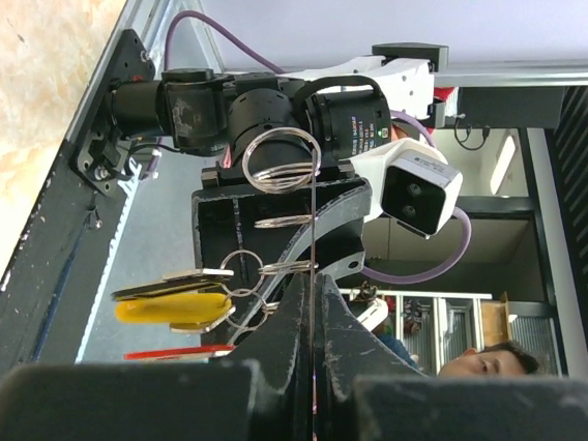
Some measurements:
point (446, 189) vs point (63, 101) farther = Point (63, 101).
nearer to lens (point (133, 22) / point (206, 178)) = Point (206, 178).
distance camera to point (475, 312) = 342.1 centimeters.
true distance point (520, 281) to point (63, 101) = 397.9 centimeters.
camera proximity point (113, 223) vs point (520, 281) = Point (113, 223).
